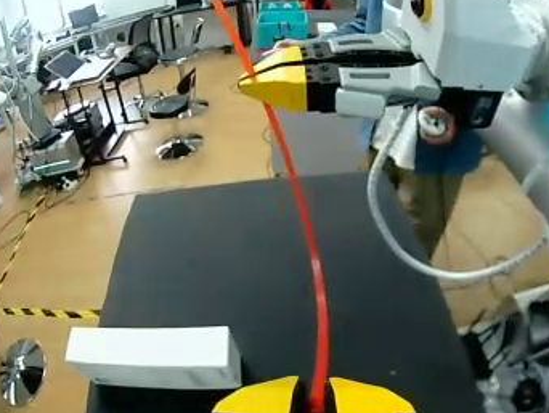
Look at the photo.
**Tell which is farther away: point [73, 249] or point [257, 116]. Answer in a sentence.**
Between point [73, 249] and point [257, 116], the greater distance from the camera belongs to point [257, 116].

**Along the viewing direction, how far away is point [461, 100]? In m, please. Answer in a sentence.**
From where the picture was taken, point [461, 100] is about 0.2 m away.

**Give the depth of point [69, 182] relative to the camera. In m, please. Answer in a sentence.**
The range from the camera to point [69, 182] is 2.3 m.

